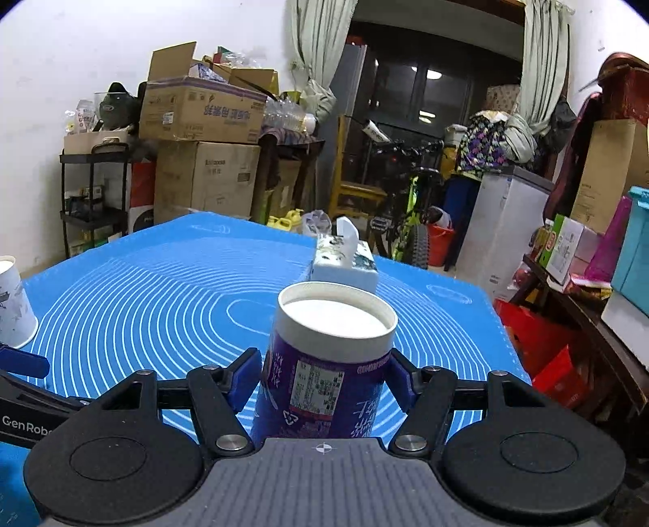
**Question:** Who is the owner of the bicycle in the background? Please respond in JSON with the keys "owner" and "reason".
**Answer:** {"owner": null, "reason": "The owner of the bicycle cannot be determined from the photograph."}

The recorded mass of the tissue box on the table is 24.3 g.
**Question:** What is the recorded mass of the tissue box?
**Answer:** The recorded mass of the tissue box is 24.3 g.

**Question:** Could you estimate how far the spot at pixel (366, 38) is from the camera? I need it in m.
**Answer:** 2.46

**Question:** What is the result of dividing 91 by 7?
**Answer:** The result of dividing 91 by 7 is 13.

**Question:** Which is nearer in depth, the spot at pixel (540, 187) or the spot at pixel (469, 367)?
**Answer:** spot at pixel (469, 367)

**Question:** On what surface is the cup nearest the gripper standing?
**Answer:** It is standing on a table covered with a blue, line-patterned covering.

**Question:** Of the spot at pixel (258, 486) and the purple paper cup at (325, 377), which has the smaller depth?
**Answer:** spot at pixel (258, 486)

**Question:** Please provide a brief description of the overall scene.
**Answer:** The photograph shows a cluttered indoor room, with a black gripper in the foreground positioned around a purple and white cup. A tissue box and another cup are also on the blue-covered table. Cardboard boxes, a bicycle, light-coloured curtains and various stored items are visible in the background.

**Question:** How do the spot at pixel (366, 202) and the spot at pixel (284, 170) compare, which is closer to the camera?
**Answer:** spot at pixel (284, 170)

